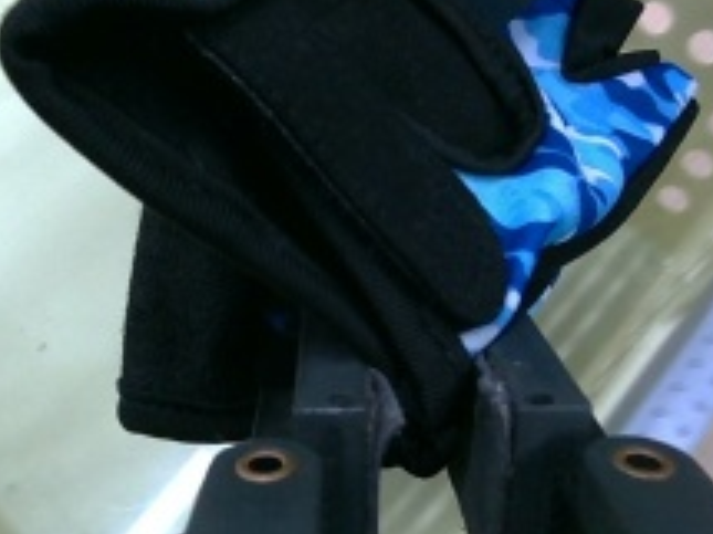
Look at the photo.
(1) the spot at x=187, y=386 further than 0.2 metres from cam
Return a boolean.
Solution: false
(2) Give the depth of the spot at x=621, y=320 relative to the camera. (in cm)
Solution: approximately 21.8 centimetres
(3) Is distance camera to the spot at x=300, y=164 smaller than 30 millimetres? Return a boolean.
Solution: false
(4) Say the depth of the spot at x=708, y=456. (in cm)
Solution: approximately 19.7 centimetres
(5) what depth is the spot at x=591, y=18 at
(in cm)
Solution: approximately 11.2 centimetres
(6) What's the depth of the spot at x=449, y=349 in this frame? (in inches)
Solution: approximately 3.3 inches
